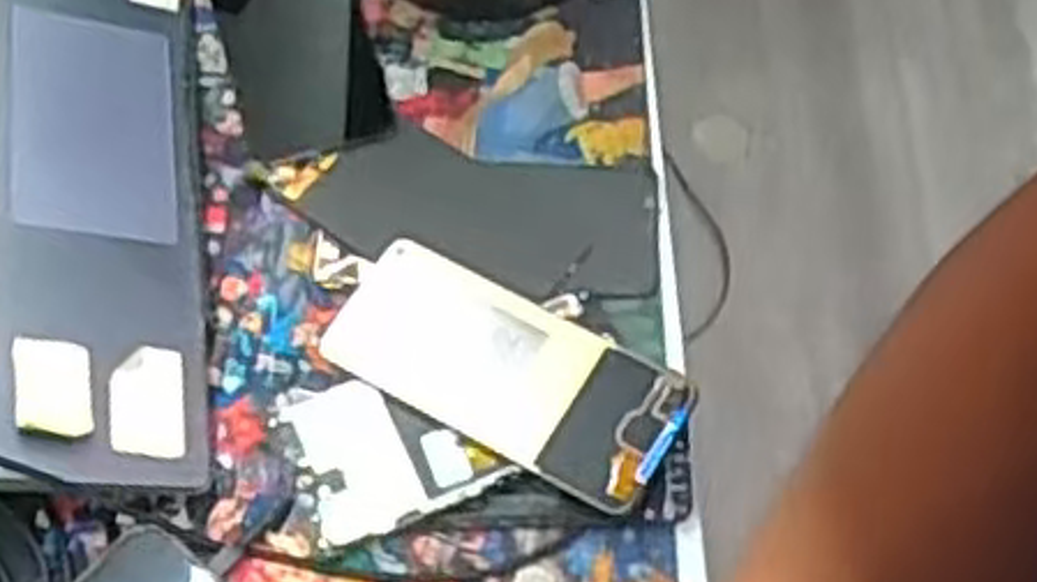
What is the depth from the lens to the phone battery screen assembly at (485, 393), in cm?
62.7
